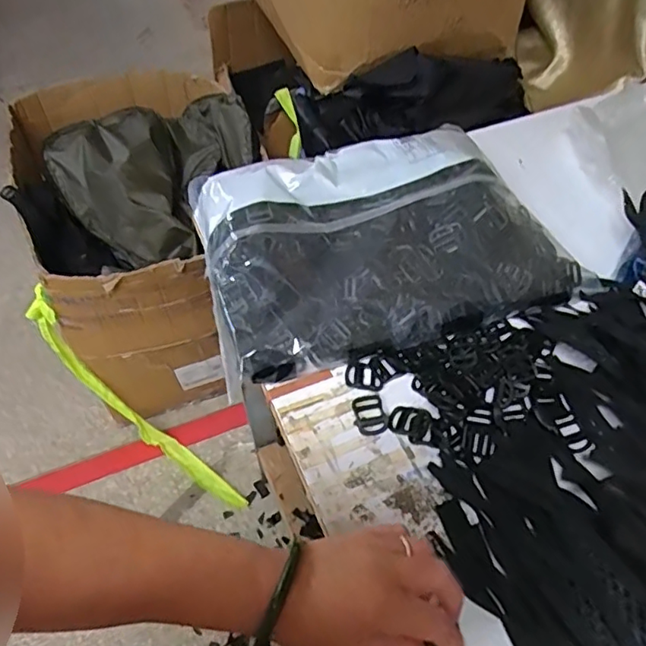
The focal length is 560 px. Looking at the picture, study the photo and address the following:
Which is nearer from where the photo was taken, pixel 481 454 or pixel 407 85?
pixel 481 454

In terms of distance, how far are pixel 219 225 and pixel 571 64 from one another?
84.0 cm

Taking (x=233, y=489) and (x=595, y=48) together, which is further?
(x=233, y=489)

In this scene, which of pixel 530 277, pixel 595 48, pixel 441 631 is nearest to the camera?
pixel 441 631

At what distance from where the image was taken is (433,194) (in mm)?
581

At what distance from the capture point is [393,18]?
0.910 m

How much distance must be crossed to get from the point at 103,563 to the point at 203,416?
1007mm

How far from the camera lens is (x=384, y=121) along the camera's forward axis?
929 mm

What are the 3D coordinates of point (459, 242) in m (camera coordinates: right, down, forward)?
(0.137, -0.080, 0.564)

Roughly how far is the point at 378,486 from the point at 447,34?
2.673ft

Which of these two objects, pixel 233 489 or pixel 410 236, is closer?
pixel 410 236

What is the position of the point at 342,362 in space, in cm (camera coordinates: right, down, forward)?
(1.8, 3.6, 51.9)

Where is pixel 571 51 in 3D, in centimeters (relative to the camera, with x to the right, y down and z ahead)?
(46.3, -50.7, 104.8)

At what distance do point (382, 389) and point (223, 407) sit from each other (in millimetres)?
904

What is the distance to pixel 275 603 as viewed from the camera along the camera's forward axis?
1.138ft

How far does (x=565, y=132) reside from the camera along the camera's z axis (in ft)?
2.373

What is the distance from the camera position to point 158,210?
1.023 meters

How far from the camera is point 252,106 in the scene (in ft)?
4.801

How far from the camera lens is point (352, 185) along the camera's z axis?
59.3 centimetres

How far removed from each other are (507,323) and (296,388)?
0.216 meters

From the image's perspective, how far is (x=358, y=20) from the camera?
89.7cm

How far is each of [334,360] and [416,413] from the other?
0.288ft

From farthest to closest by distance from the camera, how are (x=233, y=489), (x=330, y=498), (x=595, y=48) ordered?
1. (x=233, y=489)
2. (x=595, y=48)
3. (x=330, y=498)
